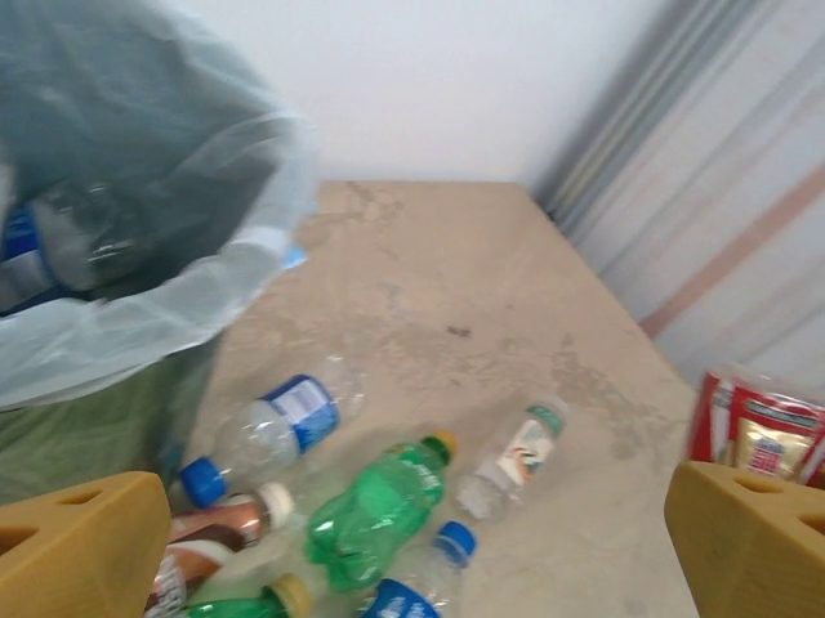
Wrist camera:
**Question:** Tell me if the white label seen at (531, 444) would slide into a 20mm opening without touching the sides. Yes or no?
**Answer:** no

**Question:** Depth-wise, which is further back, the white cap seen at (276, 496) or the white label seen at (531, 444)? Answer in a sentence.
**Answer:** It would be the white label.

